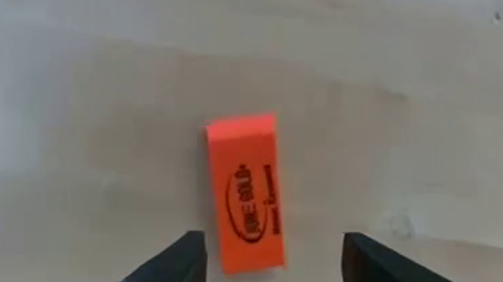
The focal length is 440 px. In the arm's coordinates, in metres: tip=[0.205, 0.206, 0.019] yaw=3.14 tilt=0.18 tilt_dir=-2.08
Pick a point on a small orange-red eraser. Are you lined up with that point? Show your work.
Small orange-red eraser: at (246, 194)
Where the gripper would land: (267, 220)
Error right in the picture: about -0.007 m
Error up in the picture: about 0.009 m
Picture right, in the arm's axes = (cos(yaw), sin(yaw)) = (cos(3.14), sin(3.14)) = (-1.000, 0.002)
Picture up, in the arm's axes = (-sin(yaw), cos(yaw)) = (-0.002, -1.000)
Move = error right * picture right + error up * picture up = -0.007 * (-1.000, 0.002) + 0.009 * (-0.002, -1.000) = (0.007, -0.009) m
New position = tip + move = (0.205, 0.206) + (0.007, -0.009) = (0.212, 0.197) m
Distance to move = sqrt(0.007^2 + (-0.009)^2) = 0.011 m
Lined up (within 0.02 m)? 0.011 < 0.02, so yes
